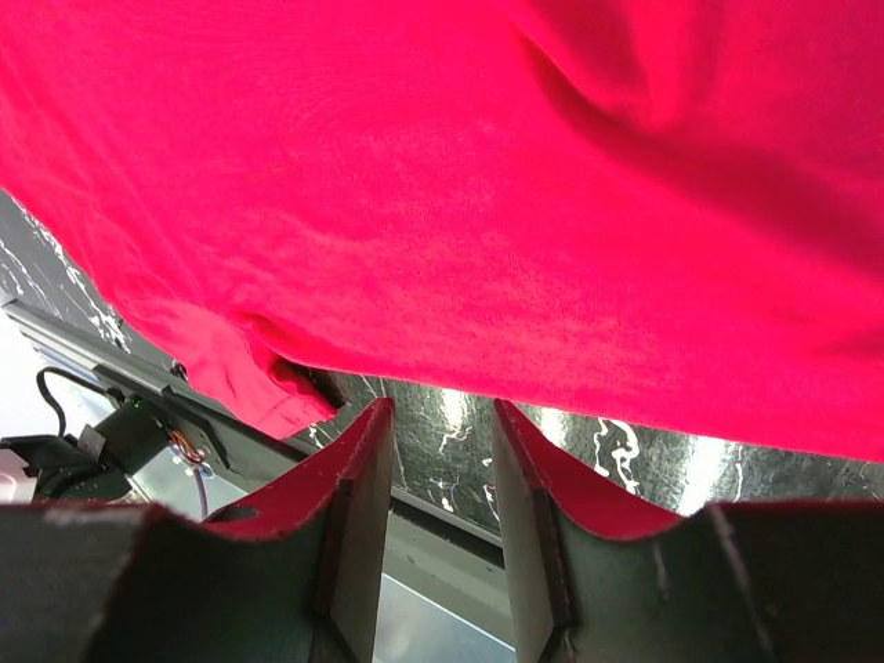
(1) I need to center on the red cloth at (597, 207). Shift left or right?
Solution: right
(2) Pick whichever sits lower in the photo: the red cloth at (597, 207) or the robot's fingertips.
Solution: the robot's fingertips
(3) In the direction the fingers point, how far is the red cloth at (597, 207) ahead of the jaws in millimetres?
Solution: 59
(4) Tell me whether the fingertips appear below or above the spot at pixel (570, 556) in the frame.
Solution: above
